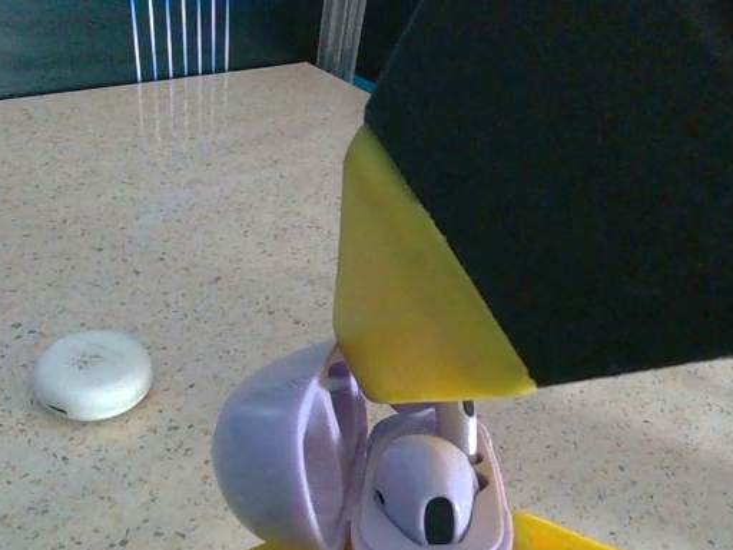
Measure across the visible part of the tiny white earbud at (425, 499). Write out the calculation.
Actual span ≈ 1.3 cm
Endpoints: (425, 436), (425, 543)
Span in pixels = 543 - 436 = 107 px
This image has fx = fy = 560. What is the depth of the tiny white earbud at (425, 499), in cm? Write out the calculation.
Depth = focal length * actual span / span in pixels = 560 * 1.3 / 107 = 6.8 cm
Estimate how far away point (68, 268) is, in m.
0.33
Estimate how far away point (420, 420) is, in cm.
8.8
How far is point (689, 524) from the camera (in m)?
0.30
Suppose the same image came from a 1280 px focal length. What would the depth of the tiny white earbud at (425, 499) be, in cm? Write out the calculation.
Depth = focal length * actual span / span in pixels = 1280 * 1.3 / 107 = 15.6 cm
